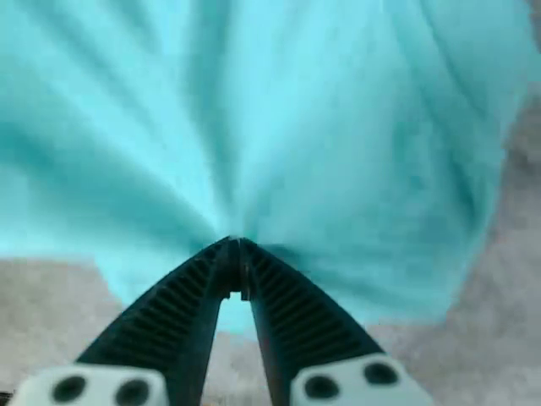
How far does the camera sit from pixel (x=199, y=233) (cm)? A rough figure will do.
Maybe 15 cm.
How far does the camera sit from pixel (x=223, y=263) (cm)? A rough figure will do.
Maybe 12 cm.
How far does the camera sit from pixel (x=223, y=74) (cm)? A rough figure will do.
Maybe 13 cm.
